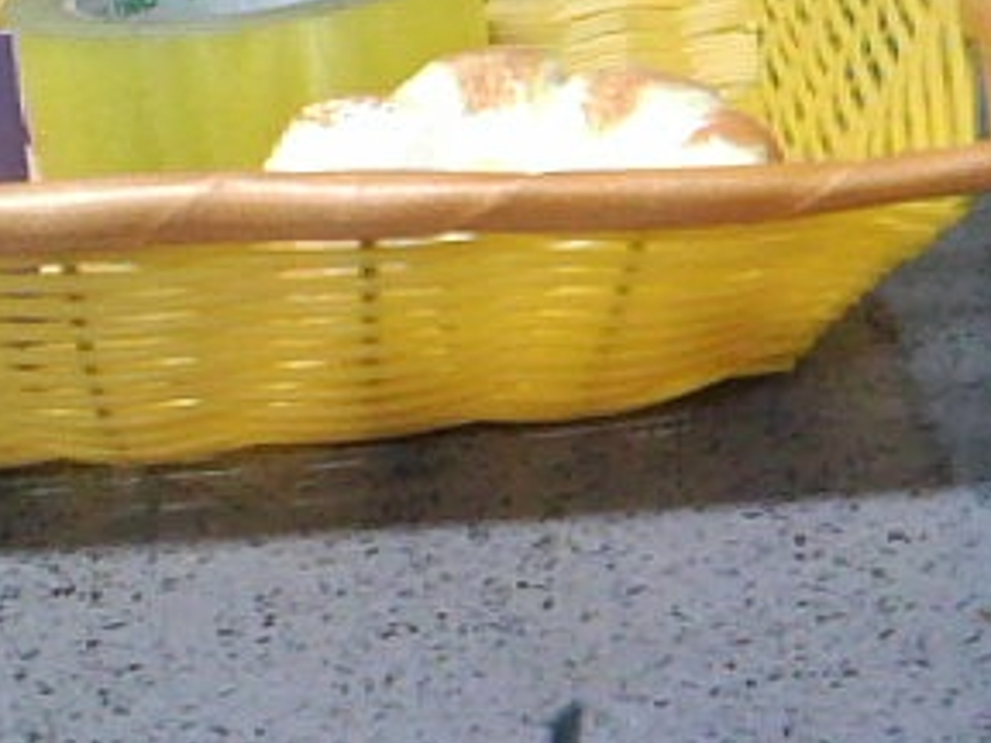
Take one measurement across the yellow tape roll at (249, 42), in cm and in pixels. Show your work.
Physical size ~ 10.0 cm
Edges: (26, 94), (482, 1)
Size in the image = sqrt((482 - 26)**2 + (94 - 1)**2) = 465 px
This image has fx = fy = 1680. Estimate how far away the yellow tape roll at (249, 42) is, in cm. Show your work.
Distance = focal length * physical size / size in the image = 1680 * 10.0 / 465 = 36.1 cm
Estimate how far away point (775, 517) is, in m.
0.277
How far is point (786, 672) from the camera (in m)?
0.242
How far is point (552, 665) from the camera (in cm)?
24.9
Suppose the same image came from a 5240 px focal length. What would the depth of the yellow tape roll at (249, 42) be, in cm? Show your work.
Distance = focal length * physical size / size in the image = 5240 * 10.0 / 465 = 112.7 cm
